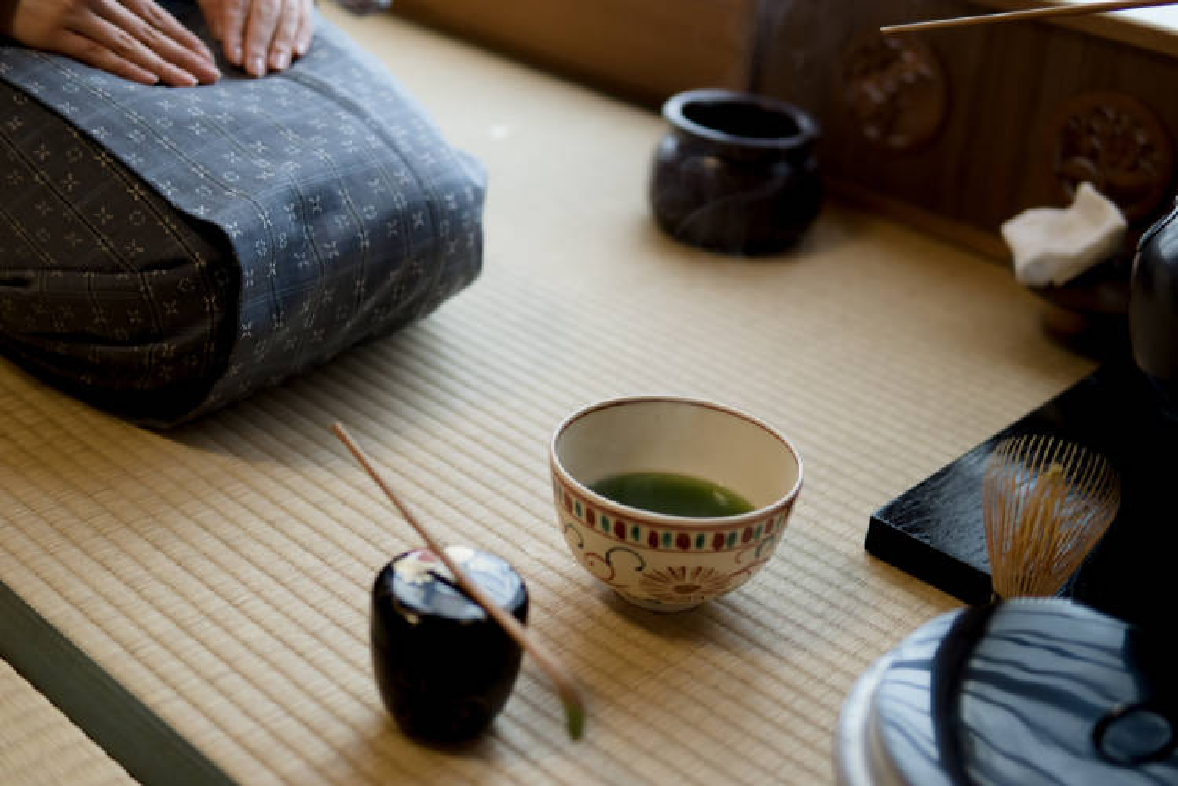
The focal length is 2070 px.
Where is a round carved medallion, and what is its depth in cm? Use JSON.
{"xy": [894, 90], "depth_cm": 151.8}
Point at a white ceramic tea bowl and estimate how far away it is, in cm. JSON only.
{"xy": [665, 538], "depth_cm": 95.5}
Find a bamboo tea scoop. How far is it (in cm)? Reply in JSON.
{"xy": [486, 599], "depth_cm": 88.3}
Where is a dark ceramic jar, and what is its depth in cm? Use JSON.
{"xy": [445, 643], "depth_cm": 88.3}
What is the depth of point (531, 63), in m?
1.86
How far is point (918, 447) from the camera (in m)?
1.21
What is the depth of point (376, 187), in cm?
115.6
